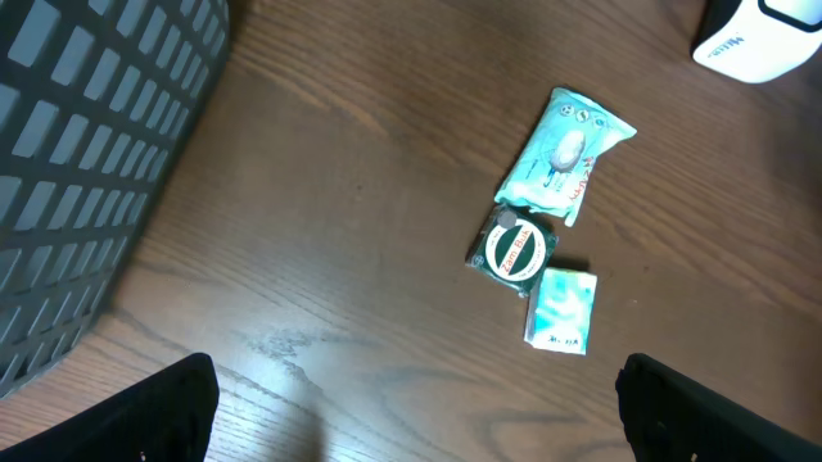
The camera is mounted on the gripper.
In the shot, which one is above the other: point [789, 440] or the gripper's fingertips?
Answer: The gripper's fingertips
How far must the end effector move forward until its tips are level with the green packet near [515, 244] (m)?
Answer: 0.264 meters
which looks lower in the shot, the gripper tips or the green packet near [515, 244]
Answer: The gripper tips
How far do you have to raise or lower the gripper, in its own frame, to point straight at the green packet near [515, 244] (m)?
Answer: Down by 0.104 meters
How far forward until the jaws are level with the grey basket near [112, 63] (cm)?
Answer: 15.8 centimeters
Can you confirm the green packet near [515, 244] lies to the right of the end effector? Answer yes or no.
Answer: Yes
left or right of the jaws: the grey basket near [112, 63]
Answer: Left
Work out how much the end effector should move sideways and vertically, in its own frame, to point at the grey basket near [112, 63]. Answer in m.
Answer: Left by 0.156 meters, up by 0.057 meters
